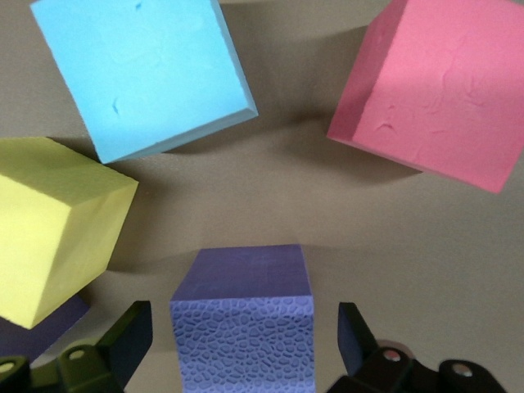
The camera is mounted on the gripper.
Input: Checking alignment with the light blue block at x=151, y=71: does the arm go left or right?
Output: Left
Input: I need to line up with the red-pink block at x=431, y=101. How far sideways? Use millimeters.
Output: Right by 69 millimeters
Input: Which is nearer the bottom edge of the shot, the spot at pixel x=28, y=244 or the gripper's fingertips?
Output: The gripper's fingertips
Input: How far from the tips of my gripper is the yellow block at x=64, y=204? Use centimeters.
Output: 10.0 centimeters
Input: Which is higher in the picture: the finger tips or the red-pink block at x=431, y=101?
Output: The red-pink block at x=431, y=101
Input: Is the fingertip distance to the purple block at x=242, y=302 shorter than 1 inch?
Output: No
